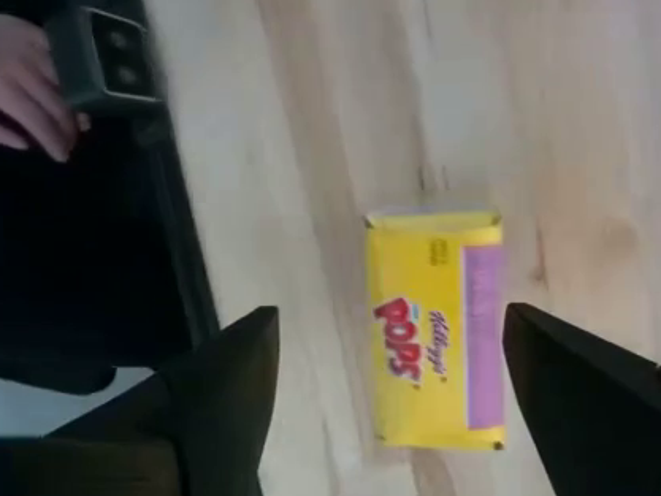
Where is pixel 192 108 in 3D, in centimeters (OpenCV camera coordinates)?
(-7.6, -7.8, 29.1)

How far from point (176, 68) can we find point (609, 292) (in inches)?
10.12

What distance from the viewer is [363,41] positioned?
0.260m

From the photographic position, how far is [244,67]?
0.917 ft

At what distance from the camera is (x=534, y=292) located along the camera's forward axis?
0.254 m

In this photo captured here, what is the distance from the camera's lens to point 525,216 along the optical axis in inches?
9.86

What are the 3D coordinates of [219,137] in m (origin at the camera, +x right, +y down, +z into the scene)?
(-0.061, -0.062, 0.290)

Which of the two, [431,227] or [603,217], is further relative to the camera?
[603,217]

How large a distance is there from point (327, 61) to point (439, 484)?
0.237 metres

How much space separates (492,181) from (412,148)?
4.3cm

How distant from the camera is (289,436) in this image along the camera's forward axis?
304 mm

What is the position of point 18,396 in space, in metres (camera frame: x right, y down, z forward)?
(-0.582, 0.278, 0.985)

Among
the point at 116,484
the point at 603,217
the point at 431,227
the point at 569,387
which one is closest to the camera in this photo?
the point at 116,484

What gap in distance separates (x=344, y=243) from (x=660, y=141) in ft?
0.523

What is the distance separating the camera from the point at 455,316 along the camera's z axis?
0.464 ft

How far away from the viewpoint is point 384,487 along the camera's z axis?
292 mm

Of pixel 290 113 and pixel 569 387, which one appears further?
pixel 290 113

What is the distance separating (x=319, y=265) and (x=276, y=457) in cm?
12.0

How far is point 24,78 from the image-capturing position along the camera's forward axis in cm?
33.6

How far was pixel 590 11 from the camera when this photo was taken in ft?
0.751

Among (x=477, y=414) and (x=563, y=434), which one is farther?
(x=477, y=414)

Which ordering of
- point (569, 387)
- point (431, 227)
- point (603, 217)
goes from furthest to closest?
point (603, 217)
point (431, 227)
point (569, 387)

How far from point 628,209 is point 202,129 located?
0.225 metres
